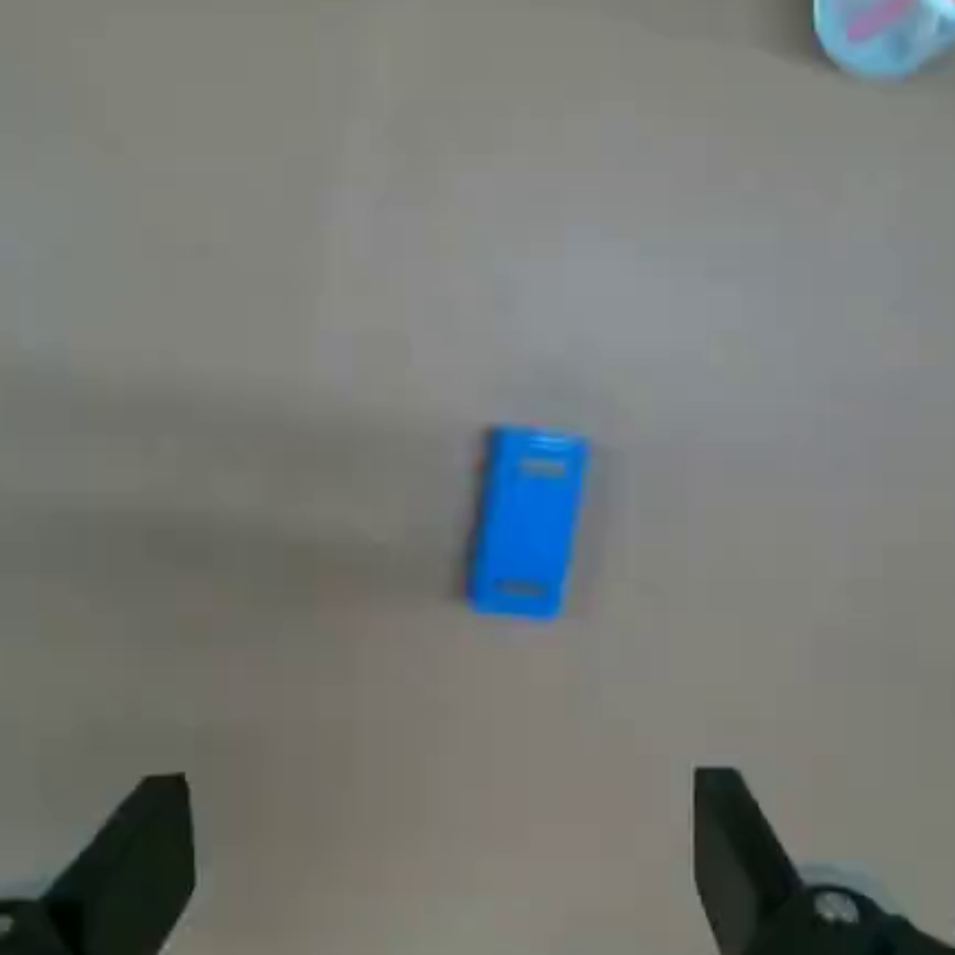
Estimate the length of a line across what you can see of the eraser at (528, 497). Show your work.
True size ~ 11.2 cm
Opposite edges: (511, 616), (539, 429)
Size in pixels = sqrt((539 - 511)**2 + (616 - 429)**2) = 189 px
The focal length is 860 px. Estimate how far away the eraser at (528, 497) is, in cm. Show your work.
Distance = focal length * true size / size in pixels = 860 * 11.2 / 189 = 51.0 cm
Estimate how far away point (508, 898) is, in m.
0.556
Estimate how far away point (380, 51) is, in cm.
48.4
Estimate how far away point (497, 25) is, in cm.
48.5
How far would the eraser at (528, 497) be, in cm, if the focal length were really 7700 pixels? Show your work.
Distance = focal length * true size / size in pixels = 7700 * 11.2 / 189 = 456.3 cm
